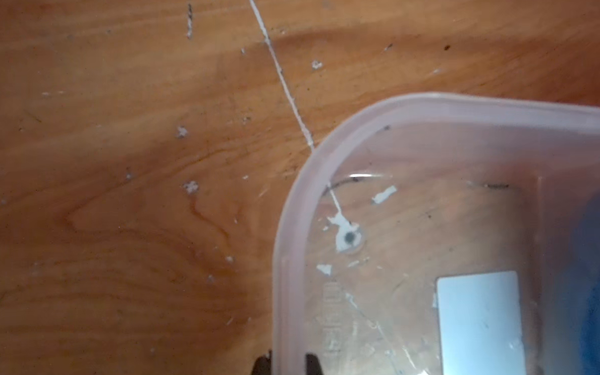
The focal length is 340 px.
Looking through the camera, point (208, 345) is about 11 cm away.
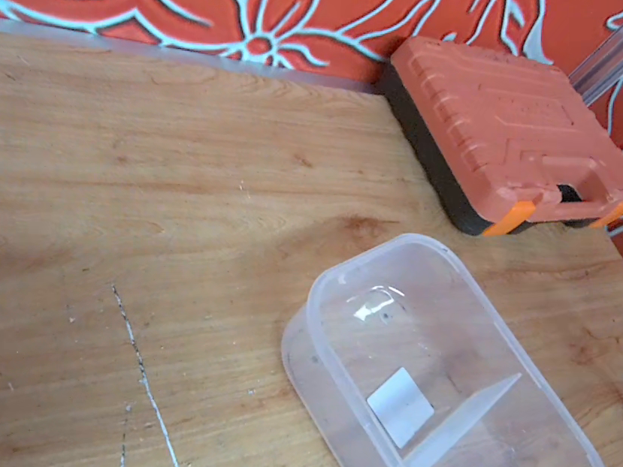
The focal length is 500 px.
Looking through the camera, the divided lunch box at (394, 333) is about 37 cm away.
